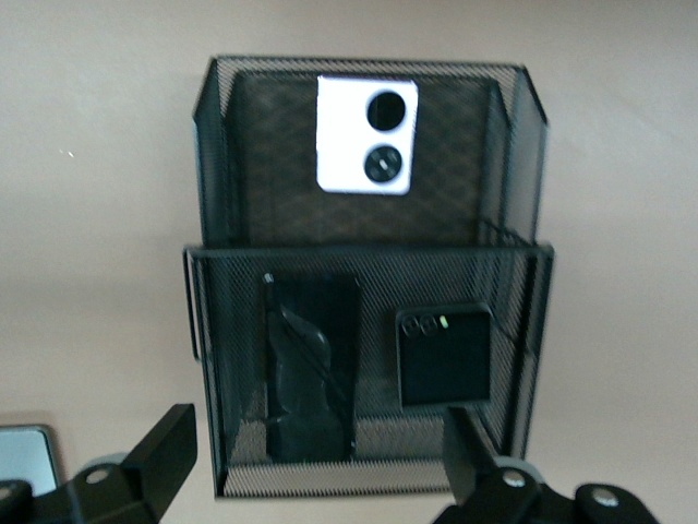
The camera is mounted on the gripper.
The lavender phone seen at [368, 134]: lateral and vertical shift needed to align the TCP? Aiming the tool tip at the lavender phone seen at [368, 134] without moving forward requires 1.0 inches to the right and 5.5 inches up.
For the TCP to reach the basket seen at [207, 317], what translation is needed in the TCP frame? To bring the fingertips to the basket seen at [207, 317], the gripper must move 3.6 inches to the left, 0.2 inches up and 5.7 inches forward.
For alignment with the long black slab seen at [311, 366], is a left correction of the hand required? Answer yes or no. Yes
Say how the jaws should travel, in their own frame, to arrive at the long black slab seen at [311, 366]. In the gripper's frame, the offset from the fingertips to the long black slab seen at [311, 366] is 0.7 inches to the left, 1.4 inches down and 6.1 inches forward.
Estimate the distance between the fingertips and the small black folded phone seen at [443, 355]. Measured from the fingertips, the small black folded phone seen at [443, 355] is 6.9 inches away.
